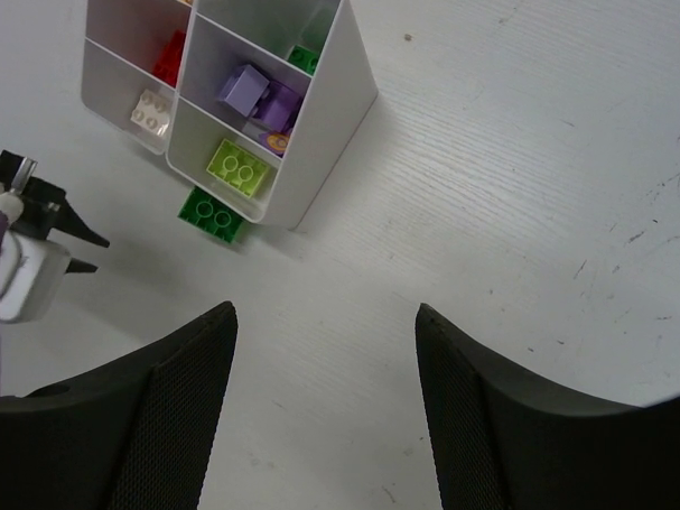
As far as I can tell, the green lego at 215,220 is 359 mm from the camera.
The straight-line distance between the green lego at 215,220 and point 317,42 is 163 mm.
Point 494,172 is at a depth of 341 mm.
